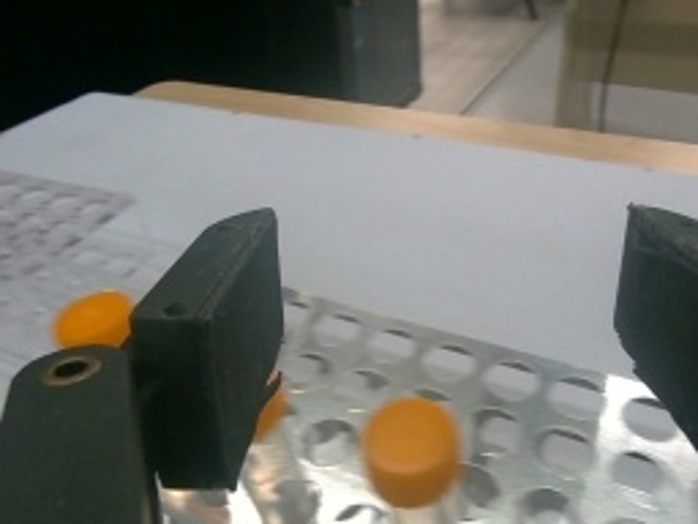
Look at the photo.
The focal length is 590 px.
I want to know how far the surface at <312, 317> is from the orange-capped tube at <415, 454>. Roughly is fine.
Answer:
Around 13 cm
